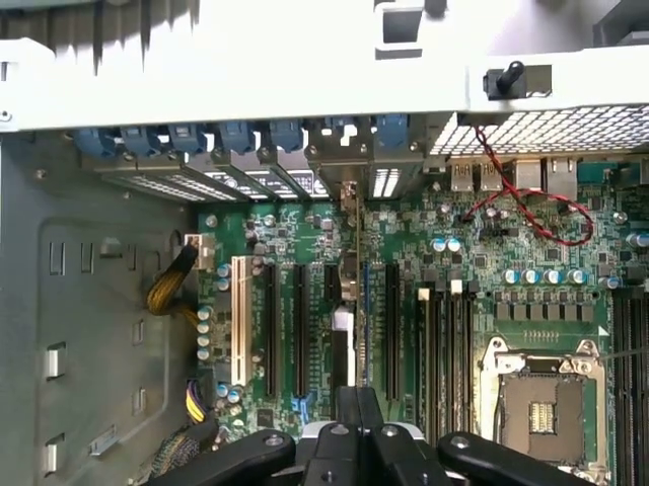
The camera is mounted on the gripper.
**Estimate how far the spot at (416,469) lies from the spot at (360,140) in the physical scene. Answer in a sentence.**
The real-world distance between the spot at (360,140) and the spot at (416,469) is approximately 4.8 inches.

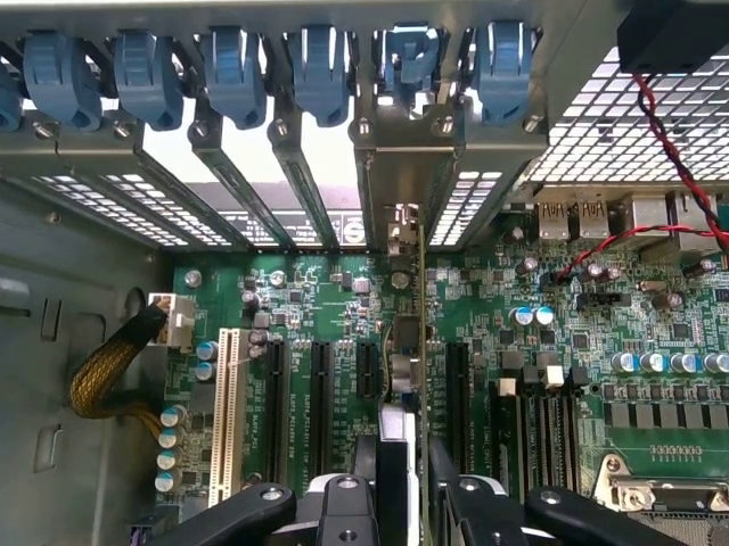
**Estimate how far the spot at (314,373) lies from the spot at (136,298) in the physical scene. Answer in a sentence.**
The real-world distance between the spot at (136,298) and the spot at (314,373) is approximately 3.4 inches.

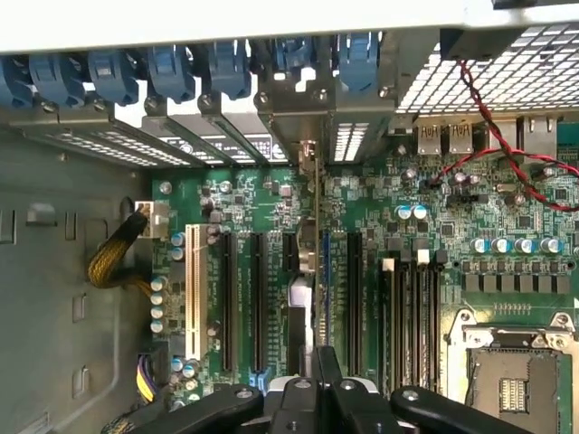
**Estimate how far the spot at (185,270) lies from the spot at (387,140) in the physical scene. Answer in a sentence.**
The real-world distance between the spot at (387,140) and the spot at (185,270) is approximately 6.1 inches.

